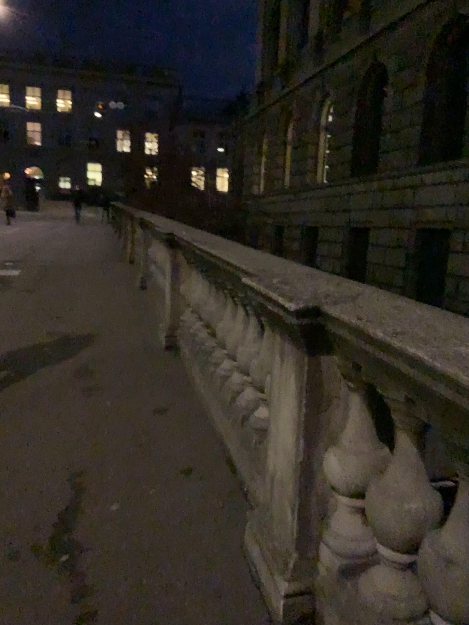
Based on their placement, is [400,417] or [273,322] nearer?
[400,417]

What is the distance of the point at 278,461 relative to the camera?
6.06 feet

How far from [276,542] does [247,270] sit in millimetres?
984

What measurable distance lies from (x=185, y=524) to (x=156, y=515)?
0.48ft

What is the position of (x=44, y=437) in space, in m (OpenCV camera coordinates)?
(-1.06, 0.73, 2.93)

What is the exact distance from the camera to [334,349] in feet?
4.94

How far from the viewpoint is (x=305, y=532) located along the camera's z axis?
170 centimetres

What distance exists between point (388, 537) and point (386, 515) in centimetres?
7

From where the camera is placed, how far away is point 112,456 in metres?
2.73

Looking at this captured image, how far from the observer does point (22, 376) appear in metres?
3.95

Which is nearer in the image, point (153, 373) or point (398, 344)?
point (398, 344)

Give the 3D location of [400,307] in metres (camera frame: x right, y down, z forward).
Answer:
(0.46, 0.01, 1.43)

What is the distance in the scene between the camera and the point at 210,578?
1.87 m

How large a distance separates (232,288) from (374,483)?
1.81m

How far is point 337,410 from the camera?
63.5 inches

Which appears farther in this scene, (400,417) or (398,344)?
(400,417)

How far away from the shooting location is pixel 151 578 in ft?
6.11

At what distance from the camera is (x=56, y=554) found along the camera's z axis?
198 cm

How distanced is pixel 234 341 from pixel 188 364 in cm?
112

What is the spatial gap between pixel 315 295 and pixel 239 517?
1.17 m

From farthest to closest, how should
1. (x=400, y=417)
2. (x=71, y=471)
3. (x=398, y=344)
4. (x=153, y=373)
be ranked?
(x=153, y=373)
(x=71, y=471)
(x=400, y=417)
(x=398, y=344)

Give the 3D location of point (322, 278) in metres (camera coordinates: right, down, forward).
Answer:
(0.30, -0.09, 1.78)

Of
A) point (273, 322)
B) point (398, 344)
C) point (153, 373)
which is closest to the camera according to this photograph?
point (398, 344)
